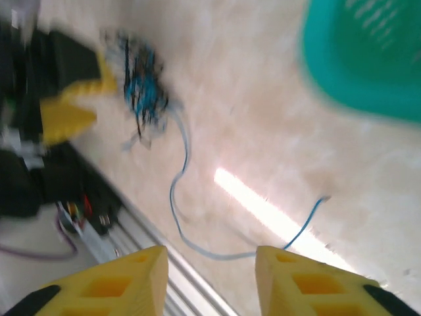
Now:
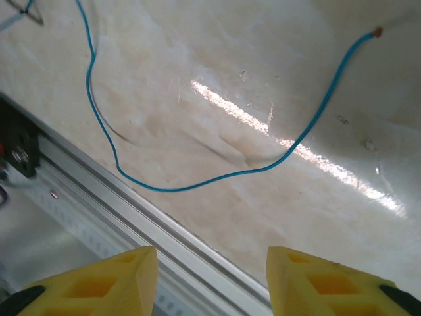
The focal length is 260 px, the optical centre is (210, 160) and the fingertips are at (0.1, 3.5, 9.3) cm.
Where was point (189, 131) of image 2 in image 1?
[231, 225]
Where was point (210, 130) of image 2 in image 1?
[244, 226]
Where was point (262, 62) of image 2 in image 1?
[276, 197]
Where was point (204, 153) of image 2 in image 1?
[238, 239]
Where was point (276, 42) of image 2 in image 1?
[284, 189]
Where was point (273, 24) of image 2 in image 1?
[283, 179]
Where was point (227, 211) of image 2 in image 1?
[246, 280]
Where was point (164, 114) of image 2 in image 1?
[217, 212]
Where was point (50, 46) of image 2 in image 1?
[153, 161]
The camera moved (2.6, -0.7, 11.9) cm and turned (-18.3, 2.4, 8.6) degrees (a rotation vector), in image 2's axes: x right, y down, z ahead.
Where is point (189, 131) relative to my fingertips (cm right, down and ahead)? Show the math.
Same point in image 1: (231, 225)
Lens distortion: small
Corrected for the turn = (231, 225) rotated by (18.3, -2.4, -8.6) degrees = (223, 138)
Disparity in x = 223 - 189 = 34 px
Pixels from centre = 223 - 210 = 13 px
Depth = (focal length * move right - pixels from centre * move ahead) / disparity = (260 * 2.6 - 13 * 11.9) / 34 = (676 - 154.7) / 34 = 521.3 / 34 = 15.3 cm
Right of the camera = (x - centre x) * depth / focal length = (189 - 210) * 15.3 / 260 = -1.2 cm
Down from the camera = (y - centre y) * depth / focal length = (131 - 160) * 15.3 / 260 = -1.7 cm
From the fingertips = (right, down, depth) - fingertips = (-1.2, -1.7, 15.3) - (0.1, 3.5, 9.3) = (-1.3, -5.2, 6.0) cm
Between the fingers? no
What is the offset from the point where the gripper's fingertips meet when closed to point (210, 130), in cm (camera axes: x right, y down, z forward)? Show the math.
Same point in image 1: (244, 226)
Lens distortion: small
Corrected for the turn = (244, 226) rotated by (18.3, -2.4, -8.6) degrees = (235, 137)
Disparity in x = 235 - 210 = 25 px
Pixels from centre = 235 - 210 = 25 px
Depth = (focal length * move right - pixels from centre * move ahead) / disparity = (260 * 2.6 - 25 * 11.9) / 25 = (676 - 297.5) / 25 = 378.5 / 25 = 15.1 cm
Right of the camera = (x - centre x) * depth / focal length = (210 - 210) * 15.1 / 260 = 0.0 cm
Down from the camera = (y - centre y) * depth / focal length = (130 - 160) * 15.1 / 260 = -1.7 cm
From the fingertips = (right, down, depth) - fingertips = (0.0, -1.7, 15.1) - (0.1, 3.5, 9.3) = (-0.1, -5.2, 5.8) cm
Between the fingers? no
